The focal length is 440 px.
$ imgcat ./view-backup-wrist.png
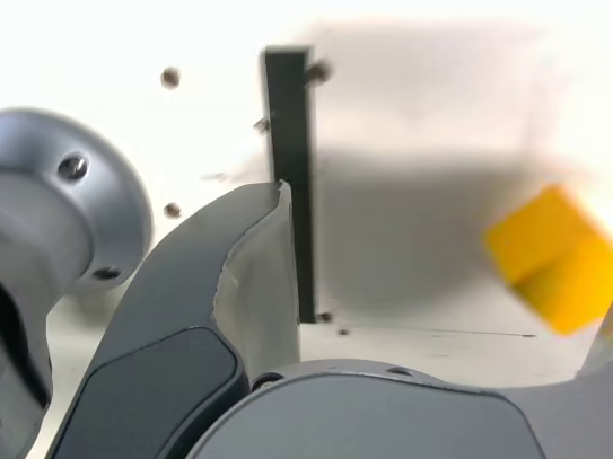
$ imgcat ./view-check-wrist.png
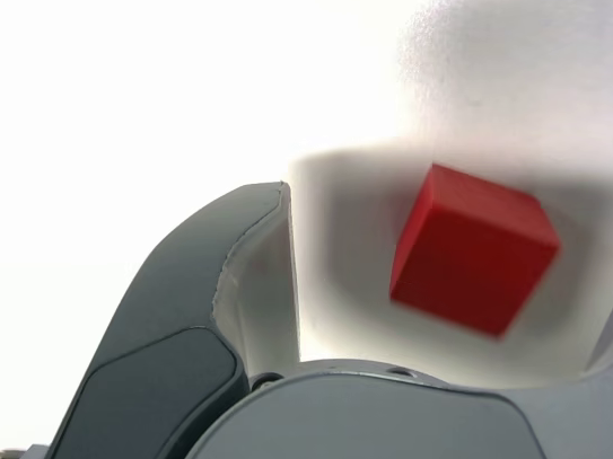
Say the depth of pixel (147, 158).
19.1 centimeters
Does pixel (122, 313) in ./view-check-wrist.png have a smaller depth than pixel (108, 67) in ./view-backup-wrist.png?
yes
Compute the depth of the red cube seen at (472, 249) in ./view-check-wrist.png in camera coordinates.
13.0 centimeters
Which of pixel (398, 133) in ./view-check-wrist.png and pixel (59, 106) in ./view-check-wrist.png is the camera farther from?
pixel (59, 106) in ./view-check-wrist.png
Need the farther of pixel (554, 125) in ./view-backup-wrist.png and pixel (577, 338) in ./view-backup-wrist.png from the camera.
pixel (577, 338) in ./view-backup-wrist.png
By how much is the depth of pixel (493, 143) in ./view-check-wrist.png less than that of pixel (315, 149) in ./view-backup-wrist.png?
4.6 centimeters
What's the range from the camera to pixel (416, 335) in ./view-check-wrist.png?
19.6 centimeters
